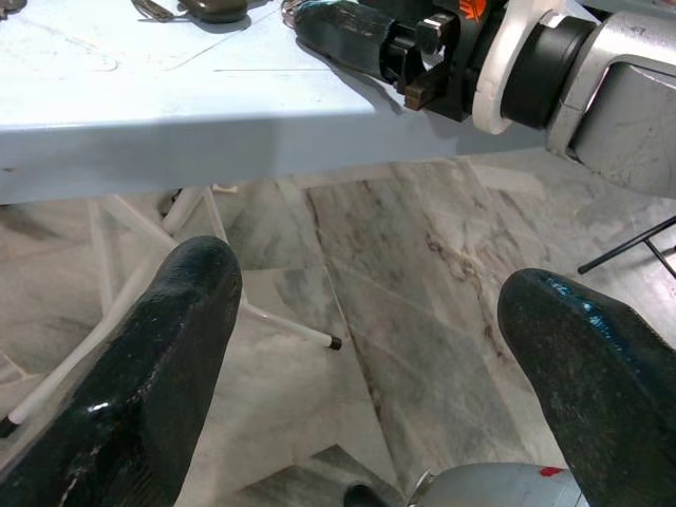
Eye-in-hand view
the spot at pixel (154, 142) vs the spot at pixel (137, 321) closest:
the spot at pixel (137, 321)
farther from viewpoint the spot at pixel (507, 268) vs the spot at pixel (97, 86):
the spot at pixel (507, 268)
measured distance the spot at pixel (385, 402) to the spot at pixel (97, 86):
33.0 in
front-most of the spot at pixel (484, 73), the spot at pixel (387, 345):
the spot at pixel (484, 73)
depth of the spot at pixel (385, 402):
35.7 in
